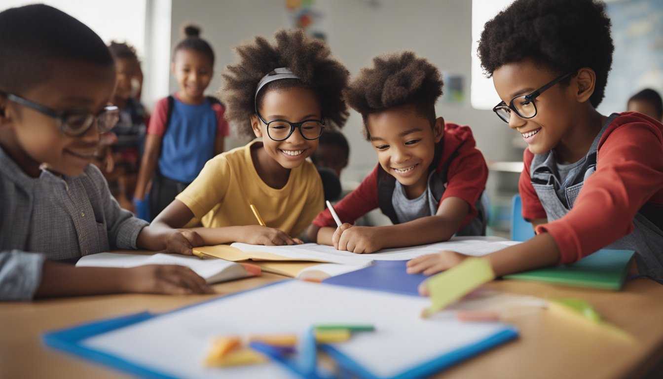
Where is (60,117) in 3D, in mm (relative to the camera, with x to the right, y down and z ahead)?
(-402, -107, 765)

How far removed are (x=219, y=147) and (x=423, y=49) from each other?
2.70 meters

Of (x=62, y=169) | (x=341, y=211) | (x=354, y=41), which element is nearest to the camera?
(x=62, y=169)

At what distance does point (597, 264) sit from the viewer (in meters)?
0.82

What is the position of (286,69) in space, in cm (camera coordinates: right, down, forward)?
(-12, -33, 142)

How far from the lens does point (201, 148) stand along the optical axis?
2543 mm

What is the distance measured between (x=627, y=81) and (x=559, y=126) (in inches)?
167

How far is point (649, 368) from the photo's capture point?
48 centimetres

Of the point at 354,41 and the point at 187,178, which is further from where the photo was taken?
the point at 354,41

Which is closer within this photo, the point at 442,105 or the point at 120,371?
the point at 120,371

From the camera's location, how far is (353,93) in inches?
53.1

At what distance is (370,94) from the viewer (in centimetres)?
131

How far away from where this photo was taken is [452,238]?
1.29 metres

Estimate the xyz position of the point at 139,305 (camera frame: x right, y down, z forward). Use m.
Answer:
(-0.23, 0.14, 0.62)

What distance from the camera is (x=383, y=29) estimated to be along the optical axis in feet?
14.1

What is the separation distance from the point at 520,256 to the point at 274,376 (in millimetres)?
483

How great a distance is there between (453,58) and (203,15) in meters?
2.49

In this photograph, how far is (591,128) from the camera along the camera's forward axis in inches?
44.8

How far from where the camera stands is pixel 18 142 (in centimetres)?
80

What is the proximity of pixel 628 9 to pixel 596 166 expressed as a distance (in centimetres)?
436

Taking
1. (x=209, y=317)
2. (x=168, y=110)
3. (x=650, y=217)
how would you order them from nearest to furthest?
(x=209, y=317) < (x=650, y=217) < (x=168, y=110)

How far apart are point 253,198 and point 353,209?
29 cm

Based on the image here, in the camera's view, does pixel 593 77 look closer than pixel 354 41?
Yes
